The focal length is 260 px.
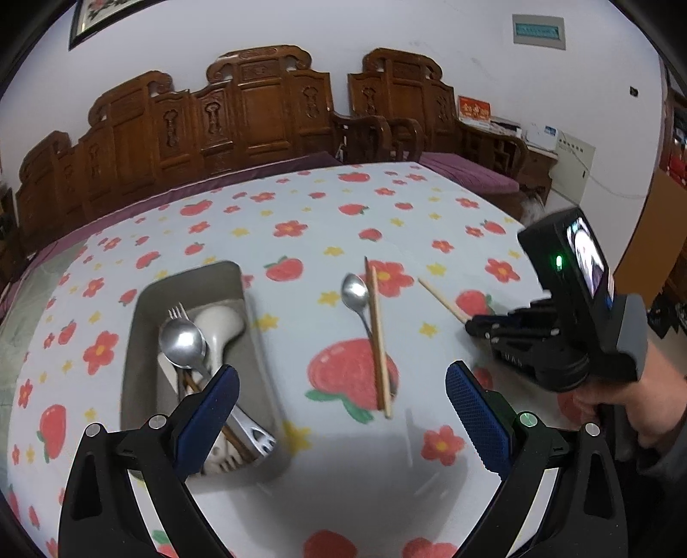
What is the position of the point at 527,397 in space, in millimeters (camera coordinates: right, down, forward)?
(176, 100, 192)

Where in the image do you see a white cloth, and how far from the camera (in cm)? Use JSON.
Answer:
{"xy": [301, 223], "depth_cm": 42.5}

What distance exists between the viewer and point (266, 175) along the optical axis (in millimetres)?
980

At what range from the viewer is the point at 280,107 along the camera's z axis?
3.374ft

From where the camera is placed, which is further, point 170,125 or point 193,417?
point 170,125

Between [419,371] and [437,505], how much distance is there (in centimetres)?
12.1

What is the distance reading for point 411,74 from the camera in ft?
3.595

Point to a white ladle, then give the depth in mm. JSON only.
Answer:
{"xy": [219, 329], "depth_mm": 229}

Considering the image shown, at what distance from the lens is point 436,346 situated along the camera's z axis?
24.4cm

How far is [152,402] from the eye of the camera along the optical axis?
0.180m

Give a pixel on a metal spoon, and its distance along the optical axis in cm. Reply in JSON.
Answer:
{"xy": [183, 344], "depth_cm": 20.2}

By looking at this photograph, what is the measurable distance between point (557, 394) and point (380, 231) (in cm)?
33.3

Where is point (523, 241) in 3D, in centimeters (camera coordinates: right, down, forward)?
(10.8, -3.0, 12.9)

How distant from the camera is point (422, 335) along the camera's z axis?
25.4 cm

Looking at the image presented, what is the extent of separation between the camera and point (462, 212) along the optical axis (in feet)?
1.555

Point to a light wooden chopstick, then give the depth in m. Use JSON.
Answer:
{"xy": [442, 301], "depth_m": 0.290}

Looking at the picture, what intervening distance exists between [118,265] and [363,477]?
0.510 metres

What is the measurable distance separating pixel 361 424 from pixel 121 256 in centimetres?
52.2

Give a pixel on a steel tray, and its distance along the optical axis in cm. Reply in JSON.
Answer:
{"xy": [142, 309], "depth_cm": 21.7}

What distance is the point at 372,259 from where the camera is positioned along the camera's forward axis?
0.350 metres

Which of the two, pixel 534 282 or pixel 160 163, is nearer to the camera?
pixel 534 282

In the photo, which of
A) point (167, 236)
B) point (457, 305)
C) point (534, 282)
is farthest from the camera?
point (167, 236)
